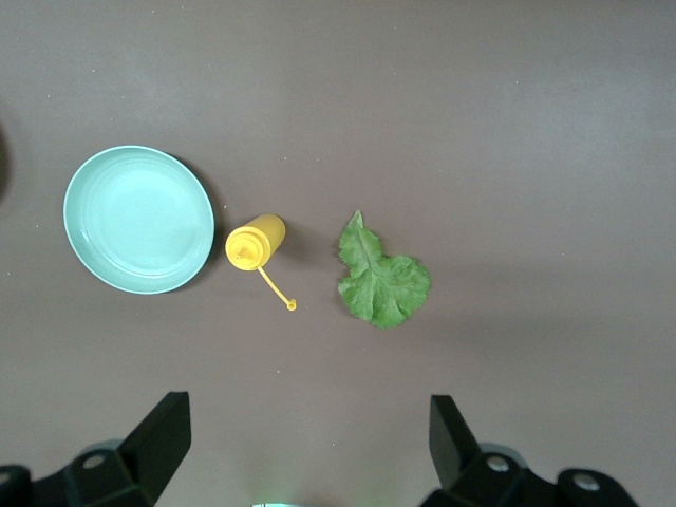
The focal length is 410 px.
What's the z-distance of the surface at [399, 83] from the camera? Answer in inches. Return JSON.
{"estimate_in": 20.6}
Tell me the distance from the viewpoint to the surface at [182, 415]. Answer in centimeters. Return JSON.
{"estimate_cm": 14.2}
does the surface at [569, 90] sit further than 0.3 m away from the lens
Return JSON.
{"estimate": true}
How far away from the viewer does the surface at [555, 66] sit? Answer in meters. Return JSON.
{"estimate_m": 0.520}
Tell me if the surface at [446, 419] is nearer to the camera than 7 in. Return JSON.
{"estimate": true}
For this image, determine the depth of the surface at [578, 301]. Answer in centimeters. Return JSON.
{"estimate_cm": 58.9}
